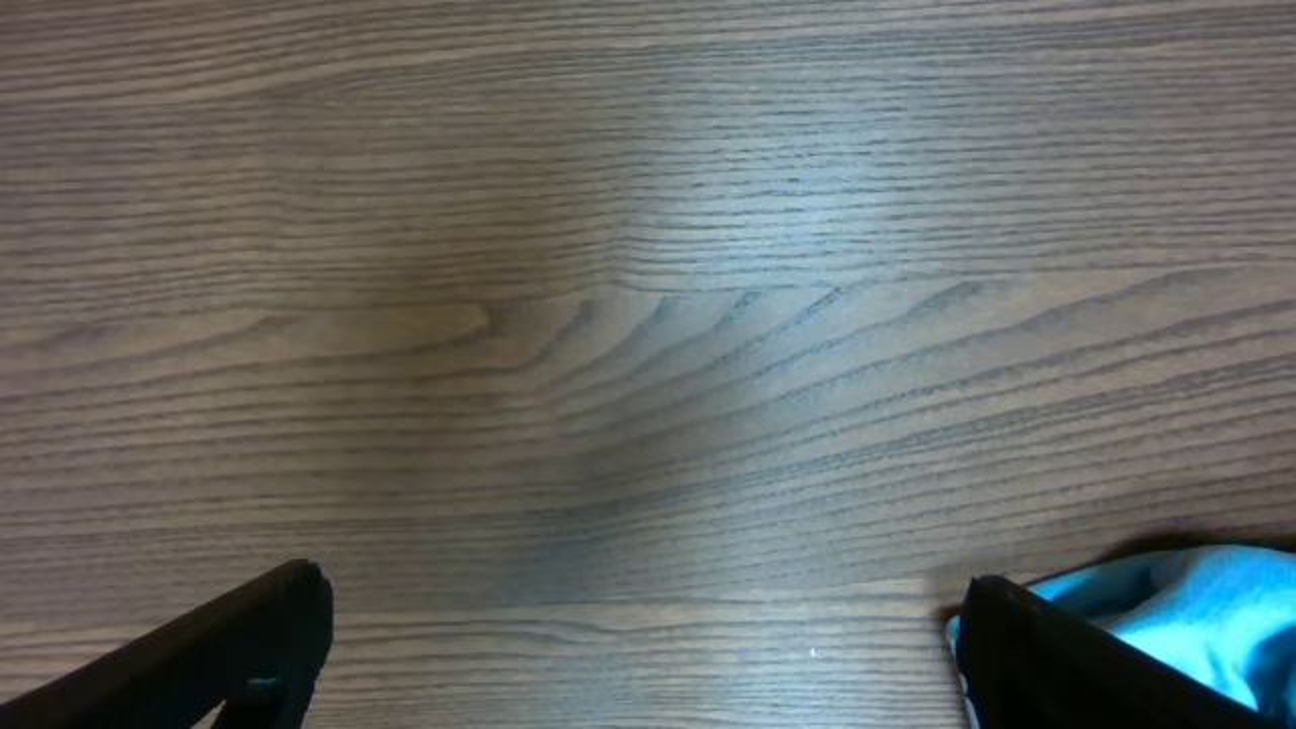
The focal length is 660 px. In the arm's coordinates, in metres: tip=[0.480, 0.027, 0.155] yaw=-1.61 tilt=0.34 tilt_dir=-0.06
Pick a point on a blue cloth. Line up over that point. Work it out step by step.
Blue cloth: at (1195, 604)
Going straight down, the gripper lands at: (645, 405)
Error right in the picture ≈ 0.209 m
Error up in the picture ≈ -0.071 m
Picture right, in the arm's axes = (cos(yaw), sin(yaw)) = (cos(-1.61), sin(-1.61)) = (-0.039, -0.999)
Picture up, in the arm's axes = (-sin(yaw), cos(yaw)) = (0.999, -0.039)
Move = error right · picture right + error up · picture up = 0.209 · (-0.039, -0.999) + (-0.071) · (0.999, -0.039) = (-0.079, -0.206) m
Goal = tip + move = (0.480, 0.027) + (-0.079, -0.206) = (0.401, -0.179) m
Distance to move = √((-0.079)² + (-0.206)²) = 0.221 m
Lined up to begin with (within 0.02 m)? 0.221 ≥ 0.02, so no
